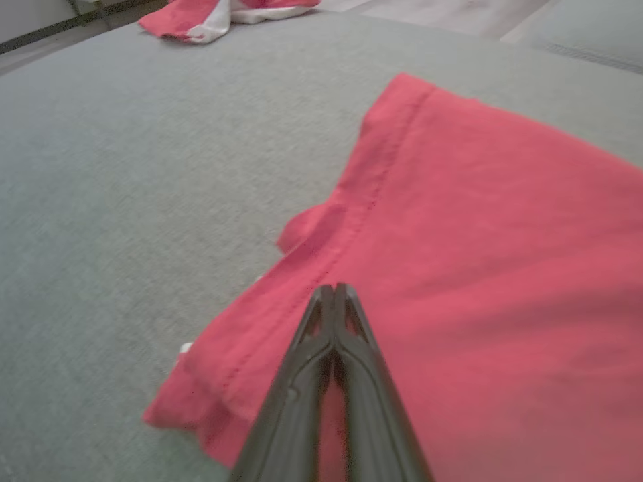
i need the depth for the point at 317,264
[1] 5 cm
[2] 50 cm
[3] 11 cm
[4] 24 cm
[3] 11 cm
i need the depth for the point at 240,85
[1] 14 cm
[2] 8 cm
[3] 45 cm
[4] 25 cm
[4] 25 cm
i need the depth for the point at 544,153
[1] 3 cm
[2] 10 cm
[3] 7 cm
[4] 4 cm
[2] 10 cm
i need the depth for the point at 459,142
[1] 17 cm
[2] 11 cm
[2] 11 cm
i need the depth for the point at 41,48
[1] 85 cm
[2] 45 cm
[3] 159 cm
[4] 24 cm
[3] 159 cm
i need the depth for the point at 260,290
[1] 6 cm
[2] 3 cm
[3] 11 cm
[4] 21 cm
[3] 11 cm
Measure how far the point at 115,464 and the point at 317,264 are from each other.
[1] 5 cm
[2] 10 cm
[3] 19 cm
[2] 10 cm
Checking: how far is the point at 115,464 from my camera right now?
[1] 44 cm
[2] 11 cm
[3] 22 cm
[2] 11 cm
